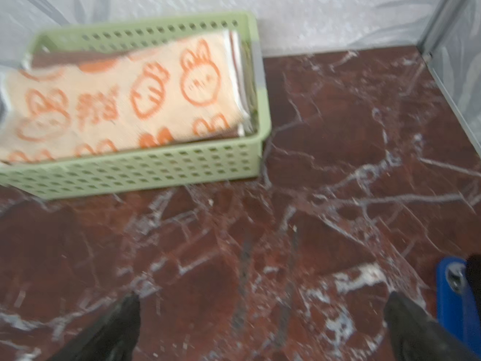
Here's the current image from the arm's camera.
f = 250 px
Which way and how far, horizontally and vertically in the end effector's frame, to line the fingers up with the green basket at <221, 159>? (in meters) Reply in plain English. In the gripper's frame, pointing the fingers straight at the green basket at <221, 159> calls for a shift of 0.038 meters to the left and 0.029 meters down.
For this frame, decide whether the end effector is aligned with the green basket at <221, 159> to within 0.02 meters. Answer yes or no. no
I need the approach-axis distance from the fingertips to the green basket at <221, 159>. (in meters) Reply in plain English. The green basket at <221, 159> lies ahead of the gripper tips, along the gripper axis, by 0.175 meters.
